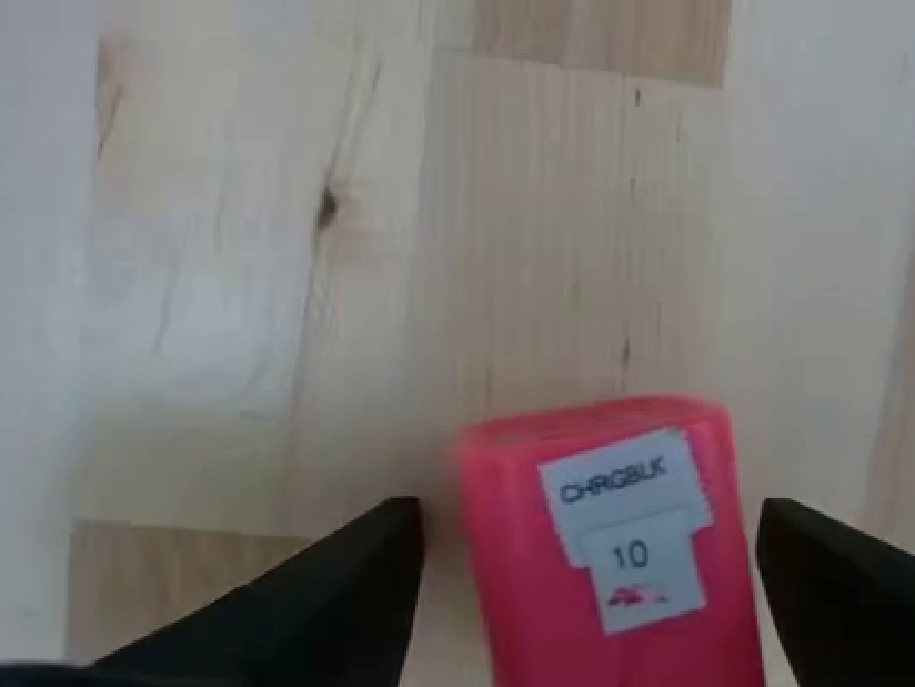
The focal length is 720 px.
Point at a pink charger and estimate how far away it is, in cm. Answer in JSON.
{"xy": [602, 521], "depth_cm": 7.4}
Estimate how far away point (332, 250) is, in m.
0.101
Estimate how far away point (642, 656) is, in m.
0.076
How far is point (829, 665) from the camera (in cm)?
8.5
